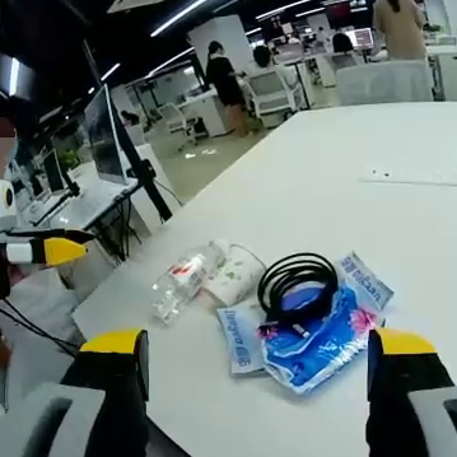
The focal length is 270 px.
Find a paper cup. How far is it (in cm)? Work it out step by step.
Pixel: (236, 278)
Edge pixels: (219, 302), (251, 253)
Apparent span = √((251 - 219)² + (302 - 253)²) = 59 px
Real span ≈ 8.2 cm
Distance from the camera = focal length · real span / apparent span = 270 · 8.2 / 59 = 37.5 cm
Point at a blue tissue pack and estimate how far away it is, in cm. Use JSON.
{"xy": [302, 360], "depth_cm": 25.0}
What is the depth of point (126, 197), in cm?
57.8
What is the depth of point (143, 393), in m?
0.07
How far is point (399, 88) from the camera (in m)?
0.94
